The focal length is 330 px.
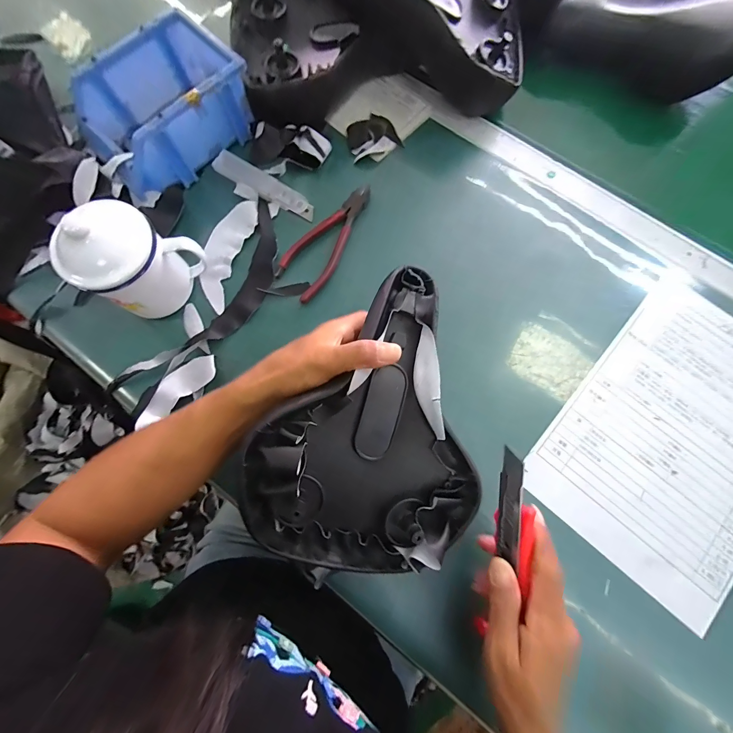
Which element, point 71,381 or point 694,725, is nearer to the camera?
point 694,725

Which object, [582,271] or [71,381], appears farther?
[71,381]

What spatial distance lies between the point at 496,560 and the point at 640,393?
0.25 m

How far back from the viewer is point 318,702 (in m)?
0.20

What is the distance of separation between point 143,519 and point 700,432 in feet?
1.73

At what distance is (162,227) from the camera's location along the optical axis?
1.202 feet

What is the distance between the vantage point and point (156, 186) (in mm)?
373

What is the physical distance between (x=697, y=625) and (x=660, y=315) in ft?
0.98

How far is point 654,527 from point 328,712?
330mm

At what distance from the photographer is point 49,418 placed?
690 mm

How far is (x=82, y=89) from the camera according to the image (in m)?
0.35

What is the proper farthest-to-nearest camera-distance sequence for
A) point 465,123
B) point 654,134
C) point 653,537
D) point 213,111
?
point 654,134 → point 465,123 → point 213,111 → point 653,537

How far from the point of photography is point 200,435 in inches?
9.79

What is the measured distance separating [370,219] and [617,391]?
335mm

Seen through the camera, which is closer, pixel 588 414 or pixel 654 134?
pixel 588 414

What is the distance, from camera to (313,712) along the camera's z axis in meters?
0.19

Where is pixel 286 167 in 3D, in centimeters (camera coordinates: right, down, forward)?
(-9.7, -24.2, 40.0)

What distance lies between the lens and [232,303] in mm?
362

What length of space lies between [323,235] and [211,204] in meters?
0.14

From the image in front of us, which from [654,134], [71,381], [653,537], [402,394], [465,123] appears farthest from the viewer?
[71,381]

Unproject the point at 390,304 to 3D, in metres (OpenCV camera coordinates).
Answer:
(0.019, -0.050, 0.263)

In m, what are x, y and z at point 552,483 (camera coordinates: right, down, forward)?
(0.182, 0.114, 0.322)

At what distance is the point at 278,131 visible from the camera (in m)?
0.39
